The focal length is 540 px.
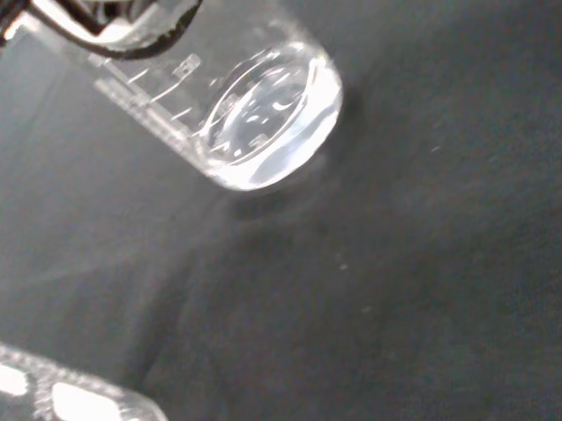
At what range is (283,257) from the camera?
17.6 centimetres

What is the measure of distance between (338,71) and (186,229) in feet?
0.29

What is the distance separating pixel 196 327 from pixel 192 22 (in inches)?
3.86

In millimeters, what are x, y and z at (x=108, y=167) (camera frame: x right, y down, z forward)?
(-95, -24, 297)

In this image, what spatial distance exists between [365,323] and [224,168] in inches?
3.21

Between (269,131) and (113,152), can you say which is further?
(113,152)

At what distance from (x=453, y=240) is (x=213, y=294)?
0.09m

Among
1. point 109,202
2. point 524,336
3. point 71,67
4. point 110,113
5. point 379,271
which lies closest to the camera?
point 524,336

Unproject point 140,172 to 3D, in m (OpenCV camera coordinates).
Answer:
(-0.070, -0.019, 0.271)

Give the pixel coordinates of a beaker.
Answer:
[264,117]

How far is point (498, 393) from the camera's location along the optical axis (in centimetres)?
11.4

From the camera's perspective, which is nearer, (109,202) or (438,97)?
(438,97)

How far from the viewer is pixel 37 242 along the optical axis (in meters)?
0.30

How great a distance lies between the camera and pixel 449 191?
149 mm

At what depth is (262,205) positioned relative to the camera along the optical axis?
197 mm

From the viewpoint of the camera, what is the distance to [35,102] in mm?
453

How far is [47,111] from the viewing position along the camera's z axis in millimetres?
422

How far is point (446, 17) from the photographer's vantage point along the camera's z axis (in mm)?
189
